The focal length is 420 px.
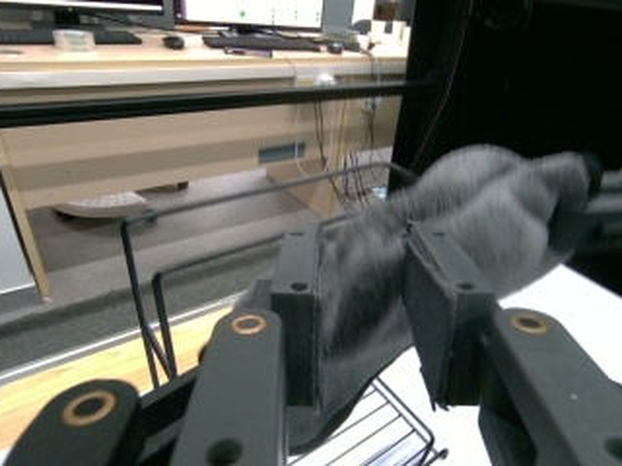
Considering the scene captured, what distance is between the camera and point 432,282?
0.085 m

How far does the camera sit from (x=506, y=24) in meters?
1.399

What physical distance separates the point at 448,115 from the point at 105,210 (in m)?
1.379

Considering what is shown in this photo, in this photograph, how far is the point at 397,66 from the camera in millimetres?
1761

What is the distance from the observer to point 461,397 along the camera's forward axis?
0.261ft

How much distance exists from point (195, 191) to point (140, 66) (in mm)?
928

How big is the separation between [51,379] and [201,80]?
1.060m

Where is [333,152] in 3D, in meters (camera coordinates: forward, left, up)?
(1.795, -0.096, 0.342)

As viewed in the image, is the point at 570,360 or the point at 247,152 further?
the point at 247,152

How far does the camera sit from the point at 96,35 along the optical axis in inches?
52.79

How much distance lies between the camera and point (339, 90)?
1.267 meters

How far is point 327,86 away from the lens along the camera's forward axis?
4.123ft

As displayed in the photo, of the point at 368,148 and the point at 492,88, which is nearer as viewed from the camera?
the point at 492,88

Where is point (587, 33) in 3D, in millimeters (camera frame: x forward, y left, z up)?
(1234, -830, 597)

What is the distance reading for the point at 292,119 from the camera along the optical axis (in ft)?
5.354

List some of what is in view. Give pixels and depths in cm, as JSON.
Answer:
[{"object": "cloth", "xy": [492, 212], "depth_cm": 16.0}]

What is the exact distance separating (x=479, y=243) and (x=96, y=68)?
125.9 centimetres

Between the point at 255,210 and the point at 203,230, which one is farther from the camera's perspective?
the point at 255,210
